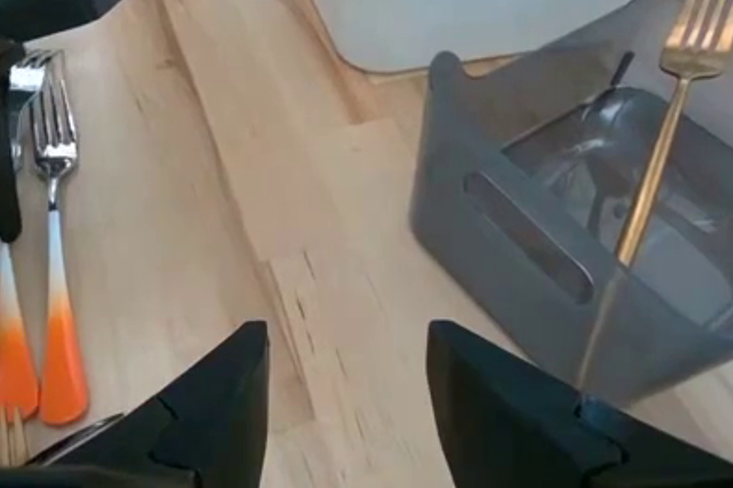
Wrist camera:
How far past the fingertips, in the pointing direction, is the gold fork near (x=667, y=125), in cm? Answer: 16.7
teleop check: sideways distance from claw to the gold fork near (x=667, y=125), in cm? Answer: 15.0 right
